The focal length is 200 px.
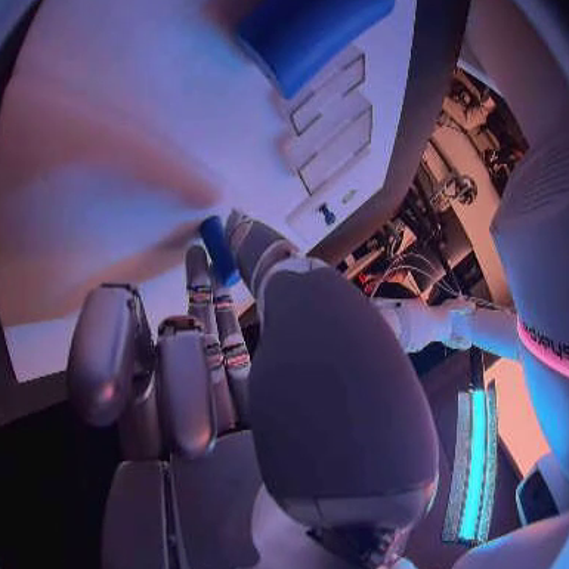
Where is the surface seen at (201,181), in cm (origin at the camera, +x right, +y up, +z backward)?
(-4.9, 5.1, -10.8)

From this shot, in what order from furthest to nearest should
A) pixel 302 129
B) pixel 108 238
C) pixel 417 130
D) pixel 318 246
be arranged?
pixel 318 246 → pixel 417 130 → pixel 302 129 → pixel 108 238

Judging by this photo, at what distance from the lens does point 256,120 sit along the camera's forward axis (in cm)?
10.1

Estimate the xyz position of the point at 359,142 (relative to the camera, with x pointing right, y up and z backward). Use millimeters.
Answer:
(63, 95, -146)

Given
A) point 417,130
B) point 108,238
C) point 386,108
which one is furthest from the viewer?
point 417,130

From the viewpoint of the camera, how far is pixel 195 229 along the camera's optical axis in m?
0.135

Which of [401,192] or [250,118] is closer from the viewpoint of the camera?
[250,118]

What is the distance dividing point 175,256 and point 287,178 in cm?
10.5

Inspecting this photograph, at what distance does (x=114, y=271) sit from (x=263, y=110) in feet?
0.399

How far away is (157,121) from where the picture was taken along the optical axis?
6.7cm

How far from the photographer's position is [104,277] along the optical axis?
0.096 metres

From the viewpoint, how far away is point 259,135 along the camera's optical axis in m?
0.111

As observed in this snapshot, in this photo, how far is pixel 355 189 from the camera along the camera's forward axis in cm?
25.4

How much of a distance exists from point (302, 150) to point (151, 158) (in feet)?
0.306

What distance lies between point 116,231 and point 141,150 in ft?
0.132

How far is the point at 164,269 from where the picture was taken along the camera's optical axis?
0.461 feet

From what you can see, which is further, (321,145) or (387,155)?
(387,155)

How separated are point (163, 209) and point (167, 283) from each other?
0.072m

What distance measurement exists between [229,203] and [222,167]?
1.18 inches

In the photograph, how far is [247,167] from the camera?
0.414 ft

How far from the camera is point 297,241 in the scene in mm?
276

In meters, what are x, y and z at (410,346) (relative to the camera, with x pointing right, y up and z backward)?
(0.328, -0.121, -0.448)

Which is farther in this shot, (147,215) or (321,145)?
(321,145)
